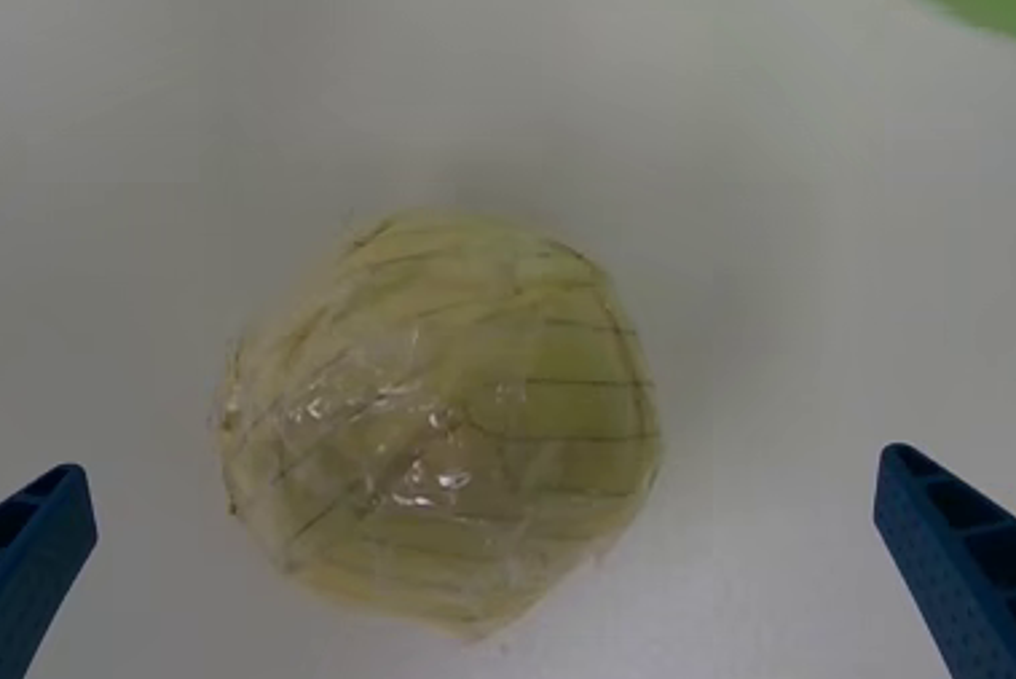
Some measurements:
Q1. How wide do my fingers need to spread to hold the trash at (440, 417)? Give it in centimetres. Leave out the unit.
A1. 6.4

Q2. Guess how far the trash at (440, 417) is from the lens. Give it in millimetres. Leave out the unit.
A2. 139

